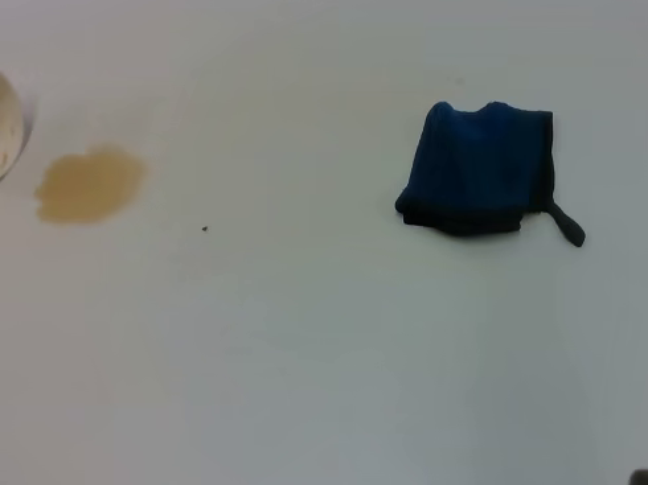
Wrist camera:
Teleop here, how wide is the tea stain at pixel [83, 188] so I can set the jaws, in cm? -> roughly 7.4 cm
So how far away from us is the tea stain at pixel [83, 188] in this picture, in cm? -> roughly 60.9 cm
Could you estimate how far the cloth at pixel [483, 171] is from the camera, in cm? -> roughly 59.9 cm
